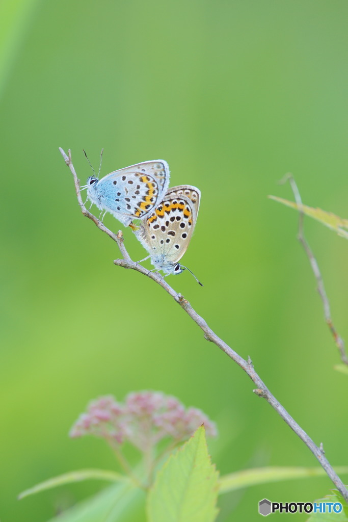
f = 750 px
1. nearer the camera? the green leaf at [74, 478] or the pink flower cluster
green leaf
2. I'd like the distance from the camera to pixel [172, 193]. In centimetres, please.
23.5
3. Where along the depth axis is pixel [143, 173], counting from the camera, in centimetres?
24.8
